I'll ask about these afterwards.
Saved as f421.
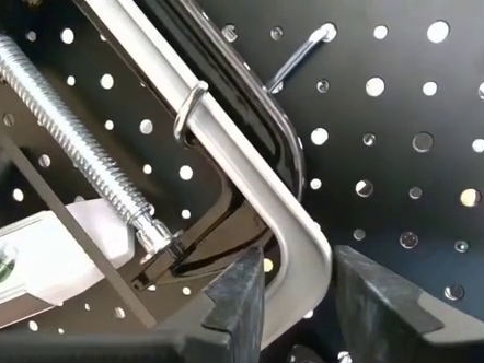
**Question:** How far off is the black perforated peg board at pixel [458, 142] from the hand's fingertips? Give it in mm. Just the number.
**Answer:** 68

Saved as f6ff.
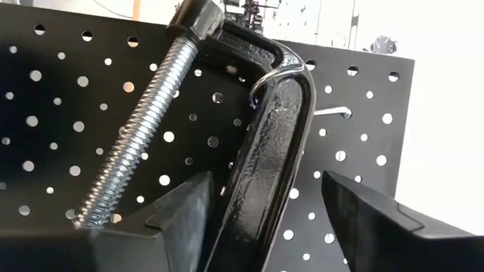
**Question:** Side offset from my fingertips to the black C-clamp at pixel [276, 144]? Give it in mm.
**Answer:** right by 4

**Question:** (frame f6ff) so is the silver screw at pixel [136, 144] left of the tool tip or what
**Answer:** Yes

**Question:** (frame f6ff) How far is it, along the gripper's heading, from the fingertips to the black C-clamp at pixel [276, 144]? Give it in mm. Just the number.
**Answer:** 6

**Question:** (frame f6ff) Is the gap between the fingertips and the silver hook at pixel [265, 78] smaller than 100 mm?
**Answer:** Yes

